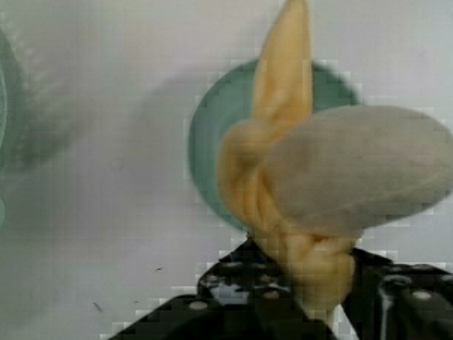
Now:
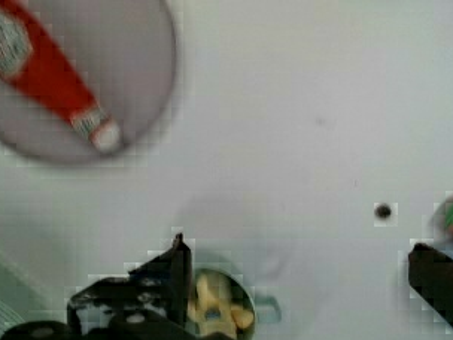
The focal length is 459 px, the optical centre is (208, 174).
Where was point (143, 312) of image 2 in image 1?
on the gripper
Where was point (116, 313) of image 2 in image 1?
on the gripper
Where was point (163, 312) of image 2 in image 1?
on the gripper
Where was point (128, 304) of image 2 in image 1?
on the gripper
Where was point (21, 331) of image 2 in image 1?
on the gripper
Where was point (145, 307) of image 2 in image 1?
on the gripper
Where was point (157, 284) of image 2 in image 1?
on the gripper
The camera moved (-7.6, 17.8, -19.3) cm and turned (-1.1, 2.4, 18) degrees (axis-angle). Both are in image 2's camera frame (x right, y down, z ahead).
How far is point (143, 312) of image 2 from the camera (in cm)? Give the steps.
Match in image 1: it moves with the camera, so can't triangulate
Depth by eye ≈ 10.4 cm
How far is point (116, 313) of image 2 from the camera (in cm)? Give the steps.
Match in image 1: it moves with the camera, so can't triangulate
Depth by eye ≈ 10.6 cm
